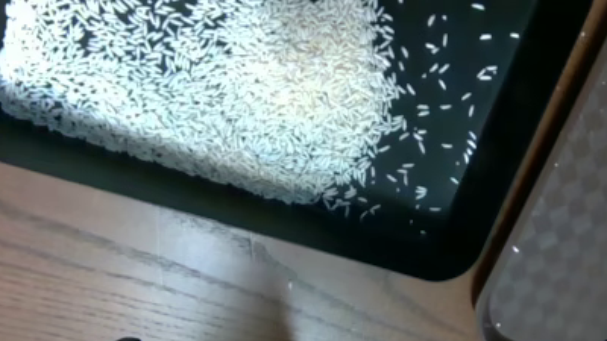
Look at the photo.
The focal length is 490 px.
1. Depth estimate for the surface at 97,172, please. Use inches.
10.5 inches
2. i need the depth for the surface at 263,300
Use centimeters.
30.6 centimeters
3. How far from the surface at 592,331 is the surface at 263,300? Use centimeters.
23.0 centimeters
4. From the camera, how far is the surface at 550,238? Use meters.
0.299 meters
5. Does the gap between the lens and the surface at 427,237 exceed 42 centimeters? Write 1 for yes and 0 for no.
0
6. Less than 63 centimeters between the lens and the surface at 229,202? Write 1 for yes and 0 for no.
1
